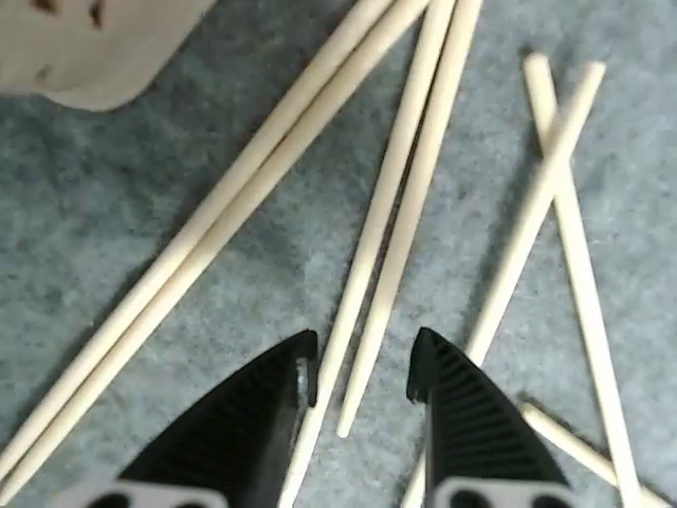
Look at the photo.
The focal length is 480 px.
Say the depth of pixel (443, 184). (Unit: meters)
About 0.125 m
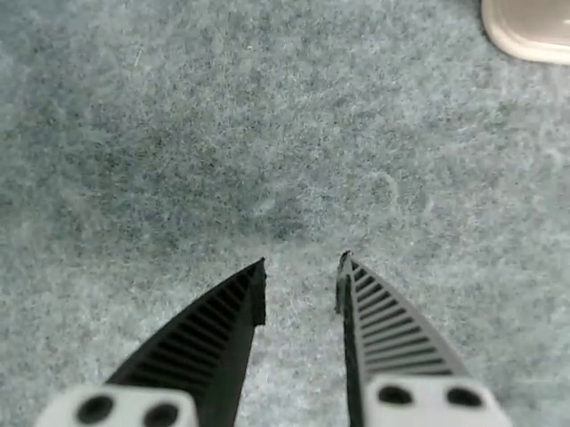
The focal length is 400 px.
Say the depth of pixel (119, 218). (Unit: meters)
About 0.154 m
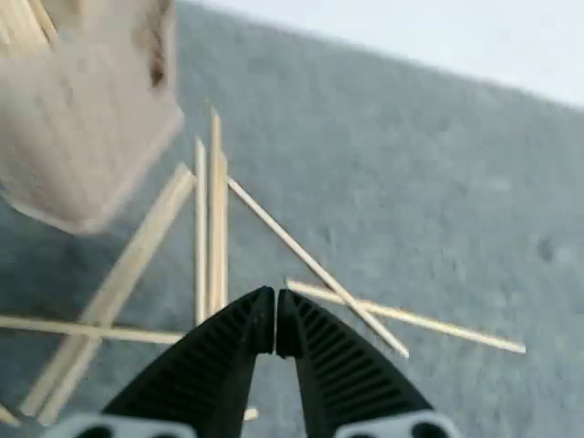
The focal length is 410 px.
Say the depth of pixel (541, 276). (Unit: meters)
About 0.357 m
